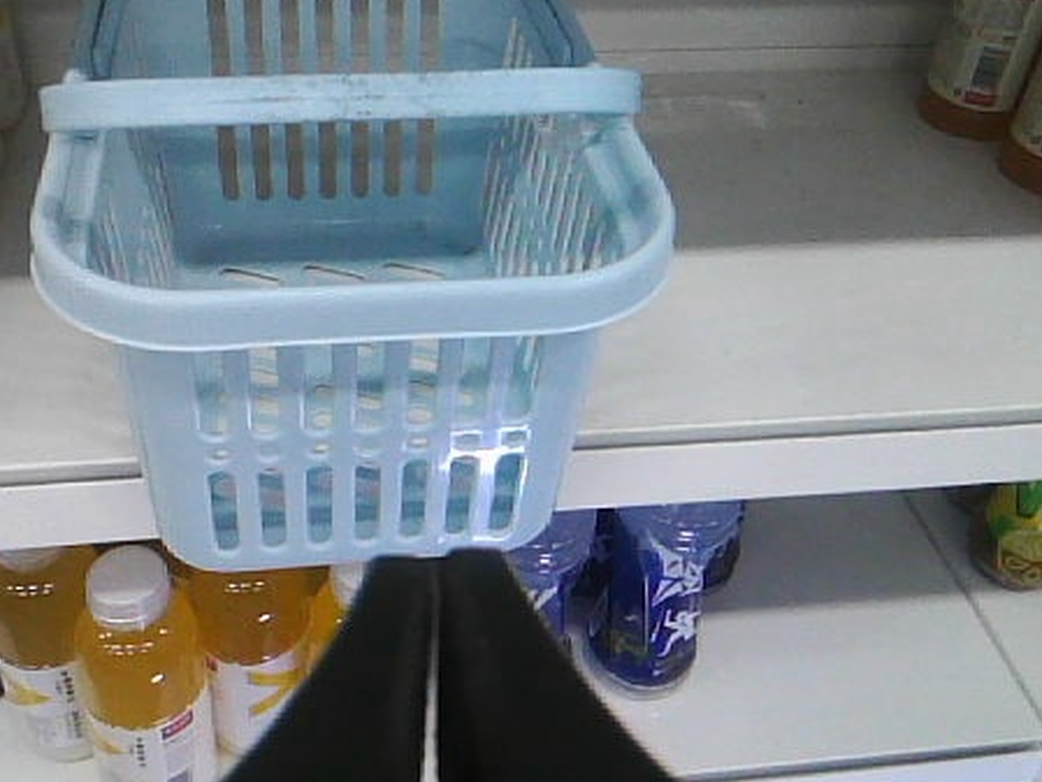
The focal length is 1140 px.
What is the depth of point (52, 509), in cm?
46.7
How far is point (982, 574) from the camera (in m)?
0.835
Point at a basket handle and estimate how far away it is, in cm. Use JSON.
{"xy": [80, 103], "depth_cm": 30.4}
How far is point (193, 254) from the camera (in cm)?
57.2
